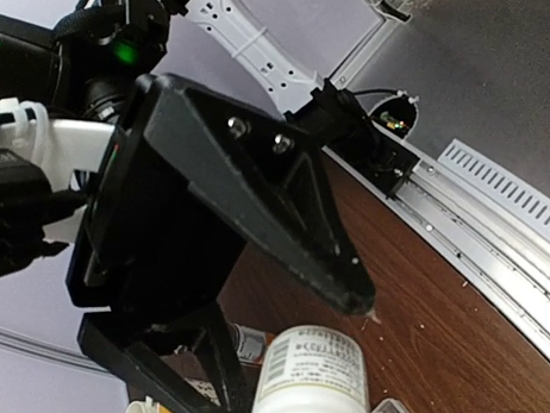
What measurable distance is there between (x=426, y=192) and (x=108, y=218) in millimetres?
440

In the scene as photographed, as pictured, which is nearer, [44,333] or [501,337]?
[501,337]

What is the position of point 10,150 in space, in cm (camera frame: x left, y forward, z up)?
(8.3, 10.6, 1.9)

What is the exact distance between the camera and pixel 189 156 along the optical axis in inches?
4.36

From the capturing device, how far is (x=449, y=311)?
1.316ft

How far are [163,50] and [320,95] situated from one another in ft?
0.928

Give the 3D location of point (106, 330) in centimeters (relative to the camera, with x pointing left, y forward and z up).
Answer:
(6.6, 14.2, -4.7)

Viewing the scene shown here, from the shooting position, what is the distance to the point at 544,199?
0.368 metres

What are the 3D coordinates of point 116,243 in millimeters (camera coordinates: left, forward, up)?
(57, 136, -13)

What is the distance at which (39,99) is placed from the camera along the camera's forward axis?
0.535 ft

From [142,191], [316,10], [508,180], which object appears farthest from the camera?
[316,10]

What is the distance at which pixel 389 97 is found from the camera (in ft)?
2.022

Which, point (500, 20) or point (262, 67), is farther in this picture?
point (500, 20)

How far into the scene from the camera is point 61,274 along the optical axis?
748mm

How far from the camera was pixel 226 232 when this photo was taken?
0.539ft

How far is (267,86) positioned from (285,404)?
0.445 m

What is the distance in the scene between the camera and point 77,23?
7.54 inches

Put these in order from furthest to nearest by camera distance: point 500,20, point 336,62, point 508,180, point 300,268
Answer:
point 336,62 > point 500,20 > point 508,180 > point 300,268

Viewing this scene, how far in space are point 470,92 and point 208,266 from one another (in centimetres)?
48.2

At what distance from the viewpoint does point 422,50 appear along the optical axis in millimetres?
604

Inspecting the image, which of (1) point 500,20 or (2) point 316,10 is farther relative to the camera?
(2) point 316,10

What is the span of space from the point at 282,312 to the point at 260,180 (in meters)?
0.505

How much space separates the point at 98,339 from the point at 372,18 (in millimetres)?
757
